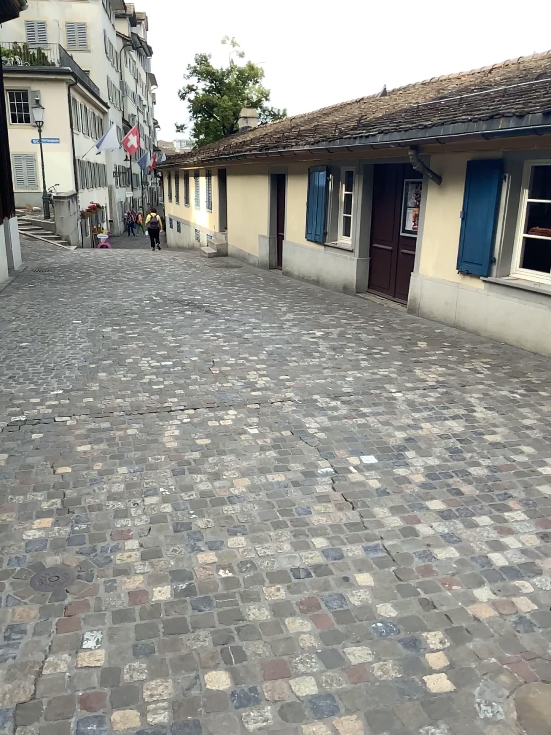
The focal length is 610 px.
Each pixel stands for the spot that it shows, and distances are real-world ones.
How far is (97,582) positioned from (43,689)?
0.57m

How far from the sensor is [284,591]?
8.52ft

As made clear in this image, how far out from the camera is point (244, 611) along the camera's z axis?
96.9 inches

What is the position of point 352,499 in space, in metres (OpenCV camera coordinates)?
(0.44, 0.78, 3.37)

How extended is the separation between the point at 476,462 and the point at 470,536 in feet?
2.86

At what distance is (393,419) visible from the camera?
450cm

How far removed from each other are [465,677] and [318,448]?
76.0 inches

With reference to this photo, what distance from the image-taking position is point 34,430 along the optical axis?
164 inches

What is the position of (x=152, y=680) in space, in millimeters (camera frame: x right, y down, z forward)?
(-419, 1100, 2088)

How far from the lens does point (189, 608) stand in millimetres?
2461

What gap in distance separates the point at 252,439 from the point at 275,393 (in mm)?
919

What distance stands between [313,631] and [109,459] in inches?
72.9

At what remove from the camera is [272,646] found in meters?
2.28

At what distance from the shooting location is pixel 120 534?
9.71 feet

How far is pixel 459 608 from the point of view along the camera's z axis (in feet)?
8.30

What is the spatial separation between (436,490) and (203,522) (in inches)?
53.0

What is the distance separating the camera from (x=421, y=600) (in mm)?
2574

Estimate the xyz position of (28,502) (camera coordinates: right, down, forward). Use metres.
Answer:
(-1.31, 0.76, 3.24)
